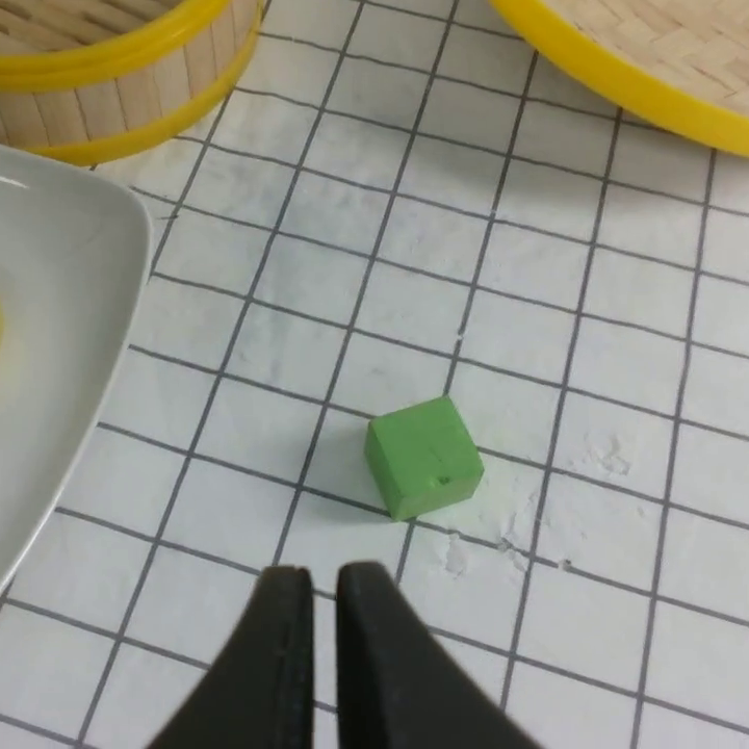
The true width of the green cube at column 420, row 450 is 4.1 cm.
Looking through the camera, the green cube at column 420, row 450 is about 36.0 cm away.
